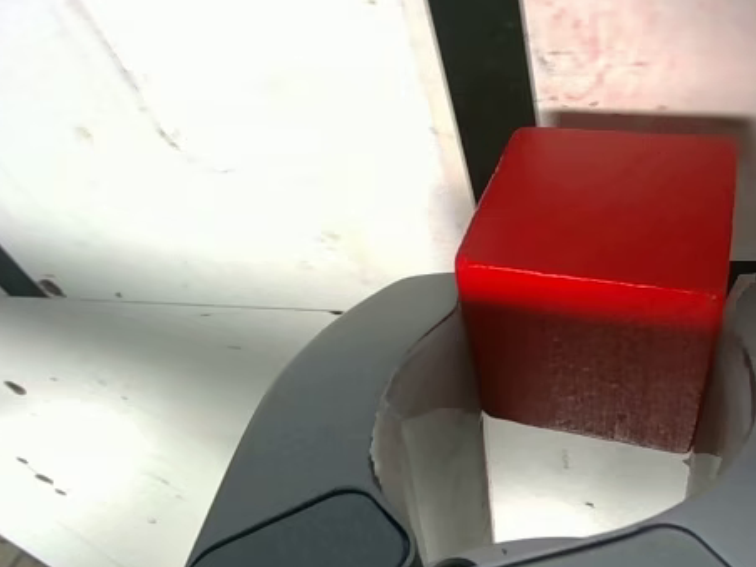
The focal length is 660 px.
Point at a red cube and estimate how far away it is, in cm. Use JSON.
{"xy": [594, 256], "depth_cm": 9.7}
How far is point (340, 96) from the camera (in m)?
0.143
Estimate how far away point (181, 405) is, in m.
0.273
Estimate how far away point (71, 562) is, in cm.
54.2
